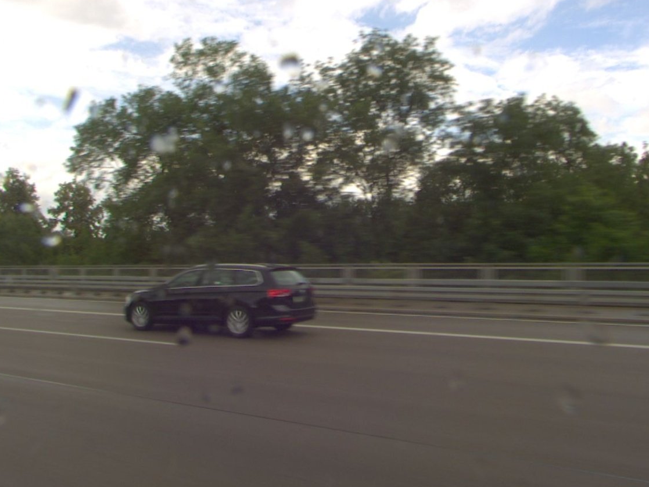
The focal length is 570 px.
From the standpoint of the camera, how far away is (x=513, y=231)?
2864cm

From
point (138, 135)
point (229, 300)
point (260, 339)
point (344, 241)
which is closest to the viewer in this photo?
point (260, 339)

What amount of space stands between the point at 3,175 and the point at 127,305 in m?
53.4

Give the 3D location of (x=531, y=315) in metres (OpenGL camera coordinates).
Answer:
(5.56, -1.88, -15.53)

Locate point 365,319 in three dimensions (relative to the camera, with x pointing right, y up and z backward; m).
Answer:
(1.08, -1.92, -15.06)

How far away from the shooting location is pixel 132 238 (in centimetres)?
3519

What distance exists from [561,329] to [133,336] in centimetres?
913

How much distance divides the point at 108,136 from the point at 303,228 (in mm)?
18072

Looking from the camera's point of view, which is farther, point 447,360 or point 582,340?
point 582,340

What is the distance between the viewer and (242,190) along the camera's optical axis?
88.5 feet

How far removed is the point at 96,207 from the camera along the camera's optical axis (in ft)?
238

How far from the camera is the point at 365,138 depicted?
2882 cm

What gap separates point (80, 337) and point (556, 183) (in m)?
28.9

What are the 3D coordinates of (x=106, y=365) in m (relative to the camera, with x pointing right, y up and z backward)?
(-3.16, -1.70, -8.11)

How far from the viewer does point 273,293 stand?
11173 millimetres

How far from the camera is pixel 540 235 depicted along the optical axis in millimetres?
29521

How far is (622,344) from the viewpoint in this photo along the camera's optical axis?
10.4 metres

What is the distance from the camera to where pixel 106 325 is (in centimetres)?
1325

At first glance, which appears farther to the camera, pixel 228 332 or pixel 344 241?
pixel 344 241

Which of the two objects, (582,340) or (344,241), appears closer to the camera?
(582,340)

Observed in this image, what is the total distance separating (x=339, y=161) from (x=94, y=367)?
77.7 feet

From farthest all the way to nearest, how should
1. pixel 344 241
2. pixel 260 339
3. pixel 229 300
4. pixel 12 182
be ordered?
1. pixel 12 182
2. pixel 344 241
3. pixel 229 300
4. pixel 260 339

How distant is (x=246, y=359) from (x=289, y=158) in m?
18.3
